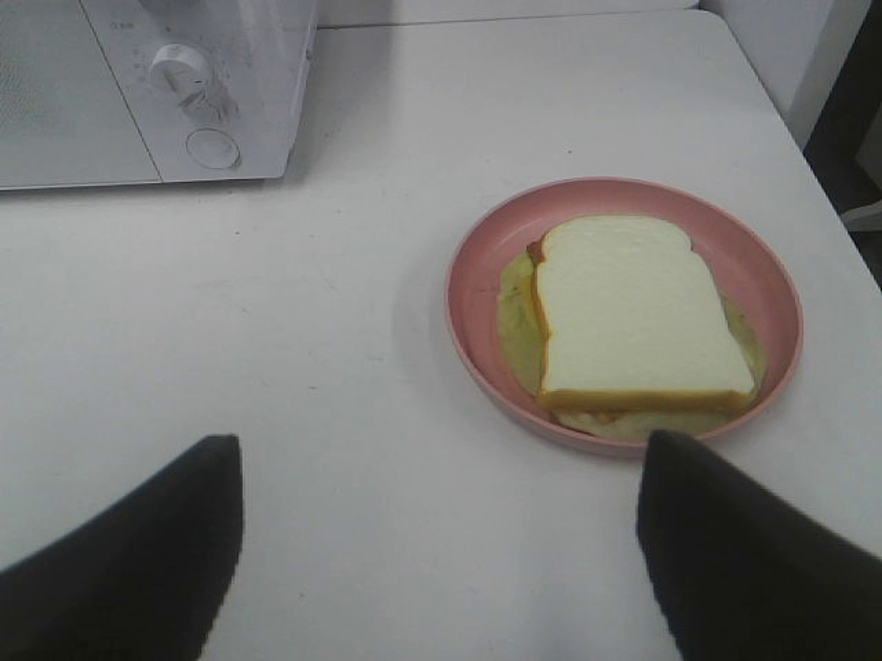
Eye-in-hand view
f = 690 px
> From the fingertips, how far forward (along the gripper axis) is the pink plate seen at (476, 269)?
0.328m.
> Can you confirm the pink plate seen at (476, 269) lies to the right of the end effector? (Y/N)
Y.
